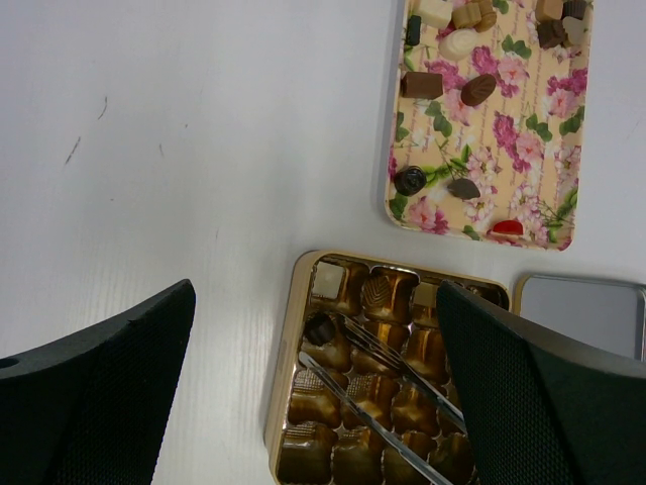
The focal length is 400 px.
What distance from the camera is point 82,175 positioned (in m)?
0.303

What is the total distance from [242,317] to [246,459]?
120 mm

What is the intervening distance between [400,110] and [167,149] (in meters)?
0.211

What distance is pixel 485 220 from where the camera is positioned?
0.391m

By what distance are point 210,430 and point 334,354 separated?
12.0 centimetres

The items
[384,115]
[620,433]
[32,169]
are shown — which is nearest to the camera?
[620,433]

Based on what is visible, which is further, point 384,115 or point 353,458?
point 384,115

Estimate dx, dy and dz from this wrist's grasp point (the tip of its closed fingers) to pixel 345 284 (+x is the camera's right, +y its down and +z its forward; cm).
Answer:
(2.1, 1.5, 18.0)

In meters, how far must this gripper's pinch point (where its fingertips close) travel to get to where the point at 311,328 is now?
0.179

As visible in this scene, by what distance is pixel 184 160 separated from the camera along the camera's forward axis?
0.323 meters

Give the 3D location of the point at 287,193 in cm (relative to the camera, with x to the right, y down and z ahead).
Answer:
(-3.2, -4.4, 34.3)

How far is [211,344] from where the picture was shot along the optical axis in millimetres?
326

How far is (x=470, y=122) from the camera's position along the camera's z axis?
388 mm

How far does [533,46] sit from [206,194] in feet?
1.201

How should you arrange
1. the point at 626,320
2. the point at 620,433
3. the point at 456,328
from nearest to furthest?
the point at 620,433 < the point at 456,328 < the point at 626,320

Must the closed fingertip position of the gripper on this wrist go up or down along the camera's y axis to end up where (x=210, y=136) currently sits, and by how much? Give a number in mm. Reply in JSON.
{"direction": "up", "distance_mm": 107}

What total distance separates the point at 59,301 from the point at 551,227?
45.8 centimetres

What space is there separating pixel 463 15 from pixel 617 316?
1.176ft

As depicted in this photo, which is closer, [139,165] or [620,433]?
[620,433]

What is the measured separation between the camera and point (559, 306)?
1.357 ft

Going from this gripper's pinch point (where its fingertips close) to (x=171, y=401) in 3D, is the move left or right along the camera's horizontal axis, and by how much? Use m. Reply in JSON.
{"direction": "left", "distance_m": 0.046}

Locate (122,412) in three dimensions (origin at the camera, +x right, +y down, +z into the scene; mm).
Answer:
(-49, 41, 95)

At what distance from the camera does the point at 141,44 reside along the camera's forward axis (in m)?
0.316

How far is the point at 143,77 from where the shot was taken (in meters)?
0.316

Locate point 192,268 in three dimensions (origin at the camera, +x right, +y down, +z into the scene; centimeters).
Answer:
(-10.7, 1.9, 32.3)

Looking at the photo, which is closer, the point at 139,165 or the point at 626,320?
the point at 139,165

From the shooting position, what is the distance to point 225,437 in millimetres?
328
